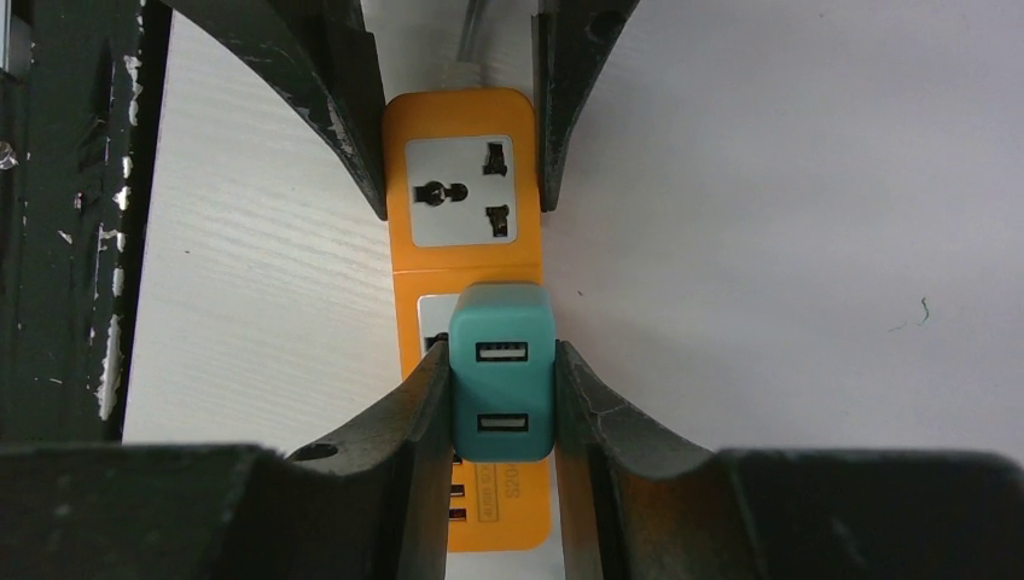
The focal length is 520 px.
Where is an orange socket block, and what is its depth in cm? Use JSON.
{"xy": [499, 506], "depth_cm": 17.2}
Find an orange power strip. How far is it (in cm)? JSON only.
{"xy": [460, 133], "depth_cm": 16.0}
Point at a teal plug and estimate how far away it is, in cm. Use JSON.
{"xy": [502, 319], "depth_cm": 12.4}
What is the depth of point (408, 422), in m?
0.087
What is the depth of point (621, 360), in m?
0.211
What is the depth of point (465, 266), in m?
0.167
